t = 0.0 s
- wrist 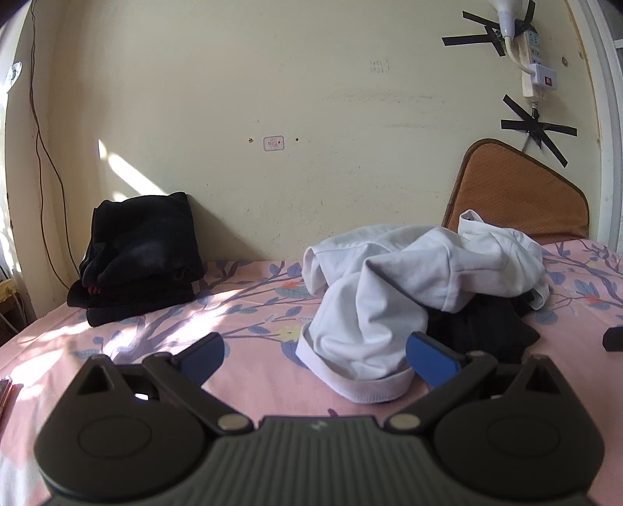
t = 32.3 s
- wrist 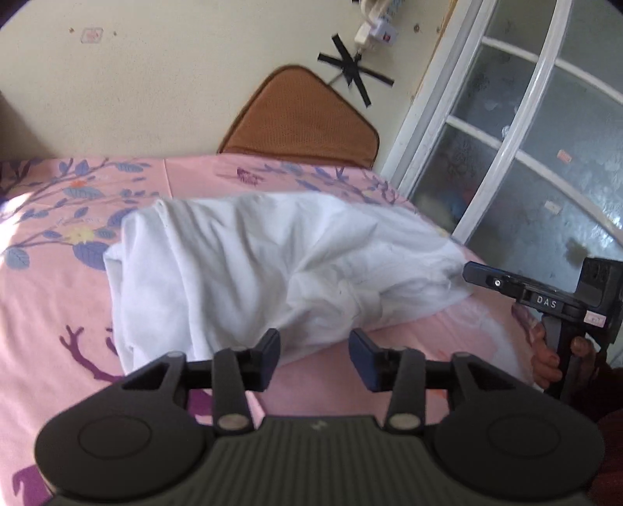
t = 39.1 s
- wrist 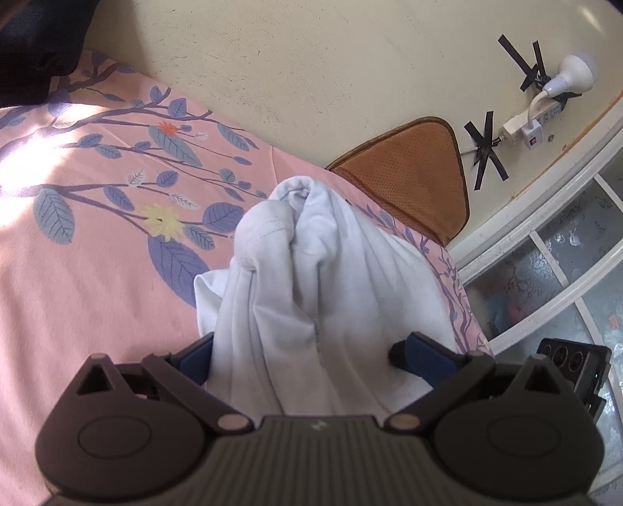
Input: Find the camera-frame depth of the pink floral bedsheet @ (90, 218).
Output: Maybe 13.0 cm.
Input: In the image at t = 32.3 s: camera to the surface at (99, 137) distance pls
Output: Around 32.9 cm.
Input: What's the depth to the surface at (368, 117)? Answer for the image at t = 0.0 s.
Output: Approximately 42.1 cm.
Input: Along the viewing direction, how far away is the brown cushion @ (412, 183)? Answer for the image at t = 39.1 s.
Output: It's about 49.5 cm away.
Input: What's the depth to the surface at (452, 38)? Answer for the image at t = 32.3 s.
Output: Looks like 52.5 cm.
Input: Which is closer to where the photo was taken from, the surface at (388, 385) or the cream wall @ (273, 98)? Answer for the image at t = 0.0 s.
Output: Pretty sure it's the surface at (388, 385).
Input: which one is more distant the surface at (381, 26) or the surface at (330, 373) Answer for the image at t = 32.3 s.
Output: The farther one is the surface at (381, 26).
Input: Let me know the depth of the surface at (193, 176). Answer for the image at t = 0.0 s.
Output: The depth is 45.6 cm.
